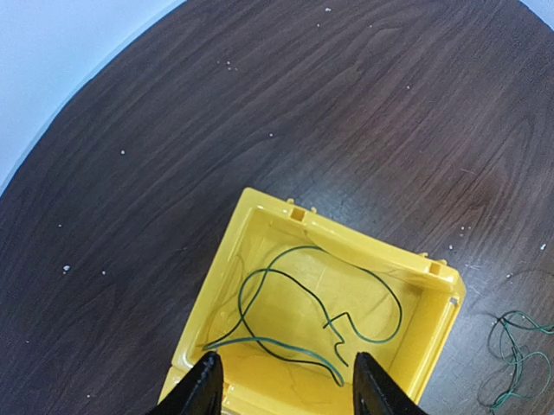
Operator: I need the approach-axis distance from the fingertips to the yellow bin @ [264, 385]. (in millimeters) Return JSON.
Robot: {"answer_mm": 41}
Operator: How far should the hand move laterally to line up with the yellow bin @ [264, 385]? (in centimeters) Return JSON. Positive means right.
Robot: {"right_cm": -1.4}
